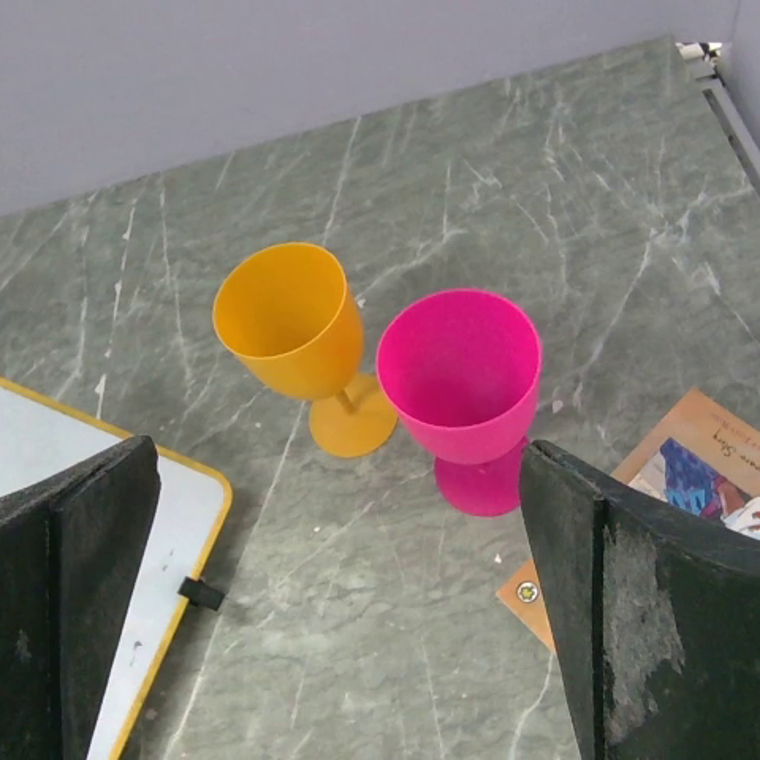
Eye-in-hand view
1. If this photo were printed and then turned round through a full circle, which side would the colourful printed booklet be on, right or left?
right
2. If a grasp were aimed at the exact centre of this view, on which side of the colourful printed booklet would the gripper close, right or left?
left
3. Would shifting the pink plastic goblet at (461,357) to the right, in the camera's view, reduce its clearance from the orange plastic goblet at (284,309)?
no
4. In a horizontally mirrored copy of this shot, the orange plastic goblet at (284,309) sits on which side of the pink plastic goblet at (461,357), right or left?
right
